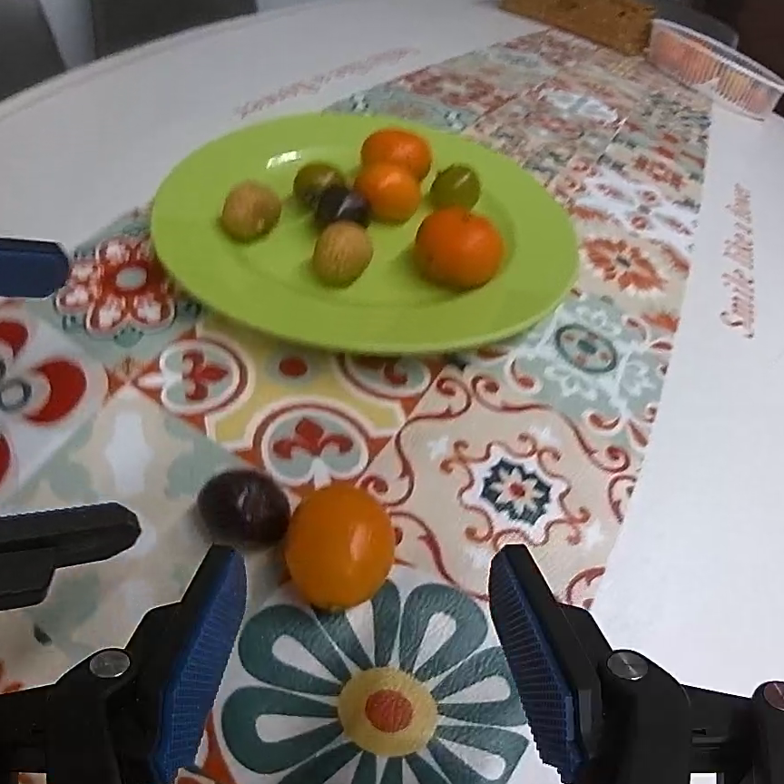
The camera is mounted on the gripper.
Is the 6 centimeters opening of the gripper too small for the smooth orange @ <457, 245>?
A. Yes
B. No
B.
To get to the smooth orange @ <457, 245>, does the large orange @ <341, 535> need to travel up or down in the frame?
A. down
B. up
B.
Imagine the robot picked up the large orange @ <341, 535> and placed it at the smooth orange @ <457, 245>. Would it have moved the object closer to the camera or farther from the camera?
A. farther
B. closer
A.
